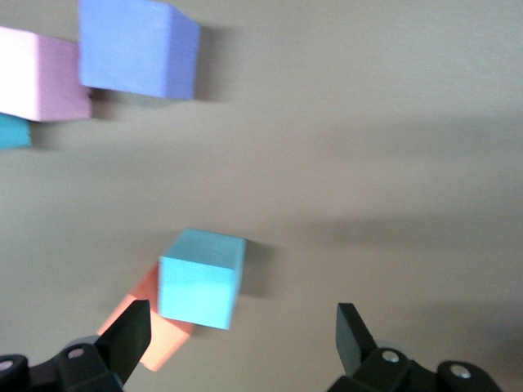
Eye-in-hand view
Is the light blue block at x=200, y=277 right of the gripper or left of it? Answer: left
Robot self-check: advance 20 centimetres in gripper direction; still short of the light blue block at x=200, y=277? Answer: Nope
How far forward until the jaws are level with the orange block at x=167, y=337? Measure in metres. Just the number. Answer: 0.11
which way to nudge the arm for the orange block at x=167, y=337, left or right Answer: left
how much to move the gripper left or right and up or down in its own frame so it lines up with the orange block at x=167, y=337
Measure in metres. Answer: left: 0.08; down: 0.07
